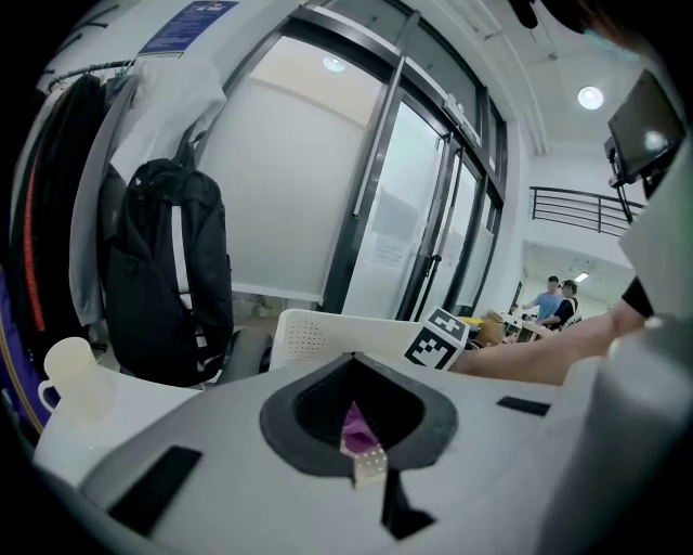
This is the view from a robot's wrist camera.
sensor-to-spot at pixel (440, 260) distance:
54.9 inches
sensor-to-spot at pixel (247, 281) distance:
34.0 inches
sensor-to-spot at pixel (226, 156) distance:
24.6 inches
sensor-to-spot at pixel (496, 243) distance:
83.2 inches
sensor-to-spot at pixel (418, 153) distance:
43.2 inches
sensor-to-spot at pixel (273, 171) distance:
29.8 inches
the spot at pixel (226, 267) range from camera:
14.7 inches
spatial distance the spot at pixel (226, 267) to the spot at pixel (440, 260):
61.2 inches
